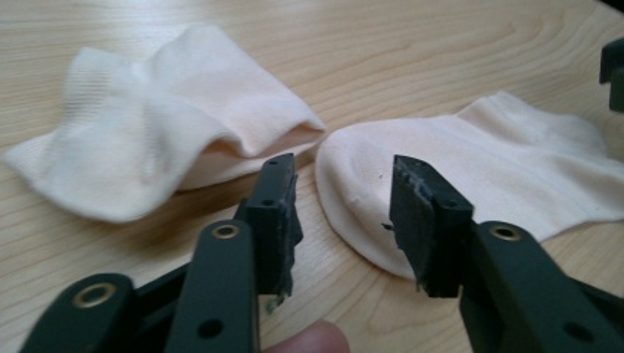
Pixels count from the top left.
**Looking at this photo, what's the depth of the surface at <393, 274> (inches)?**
Around 4.6 inches.

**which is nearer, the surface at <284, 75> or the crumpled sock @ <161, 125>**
The crumpled sock @ <161, 125>.

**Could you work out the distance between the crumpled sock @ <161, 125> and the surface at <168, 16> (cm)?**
Around 11.8 centimeters.

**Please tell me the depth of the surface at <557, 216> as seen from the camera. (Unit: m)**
Around 0.150 meters.

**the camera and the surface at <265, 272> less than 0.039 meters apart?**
No.

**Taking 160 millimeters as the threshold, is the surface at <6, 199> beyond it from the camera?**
No.

